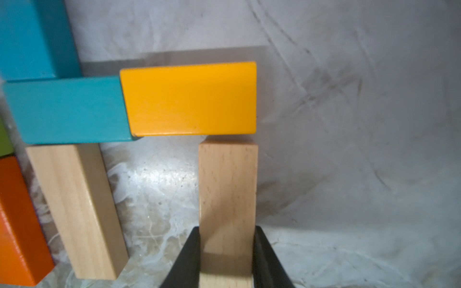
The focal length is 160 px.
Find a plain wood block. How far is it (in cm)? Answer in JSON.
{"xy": [69, 169], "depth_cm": 8.8}
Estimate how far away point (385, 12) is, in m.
0.071
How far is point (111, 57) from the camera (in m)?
0.084
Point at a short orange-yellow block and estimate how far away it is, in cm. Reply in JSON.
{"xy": [194, 99], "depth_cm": 7.3}
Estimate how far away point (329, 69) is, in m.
0.078
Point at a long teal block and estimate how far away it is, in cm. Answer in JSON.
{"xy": [64, 111], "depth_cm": 7.8}
